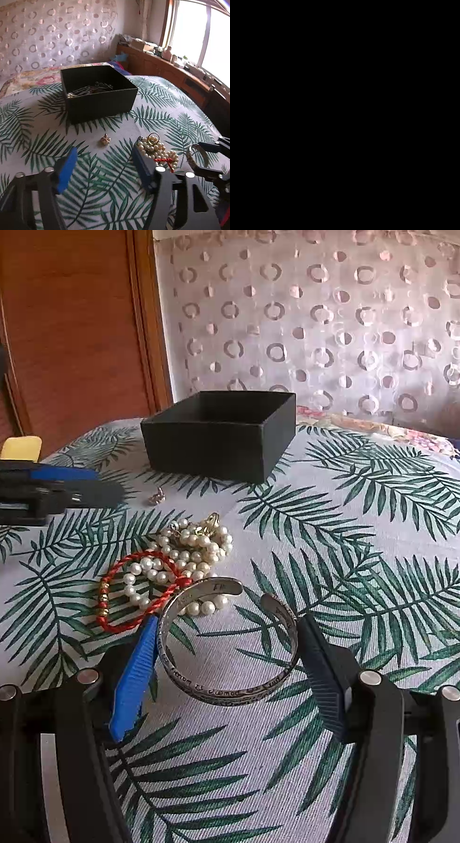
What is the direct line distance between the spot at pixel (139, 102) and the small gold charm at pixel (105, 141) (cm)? 14 cm
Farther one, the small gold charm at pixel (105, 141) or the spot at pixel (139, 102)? the spot at pixel (139, 102)
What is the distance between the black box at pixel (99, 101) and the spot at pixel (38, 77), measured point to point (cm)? 111 cm
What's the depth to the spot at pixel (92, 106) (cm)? 17 cm
